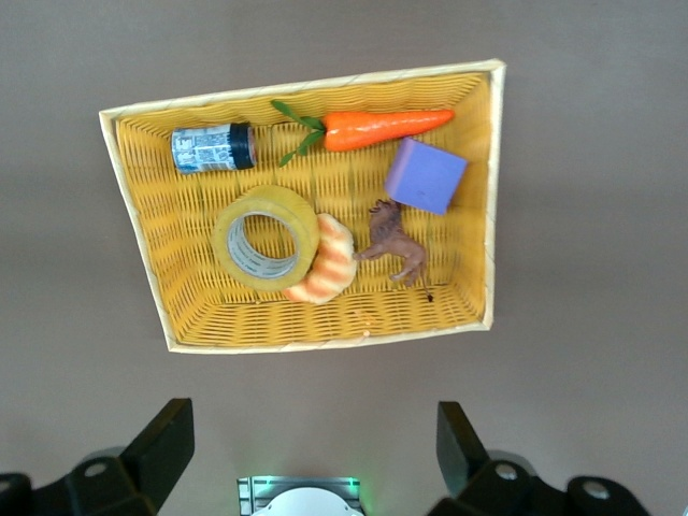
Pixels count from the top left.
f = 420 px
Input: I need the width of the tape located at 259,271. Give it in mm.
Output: 119
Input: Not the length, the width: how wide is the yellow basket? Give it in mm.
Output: 382
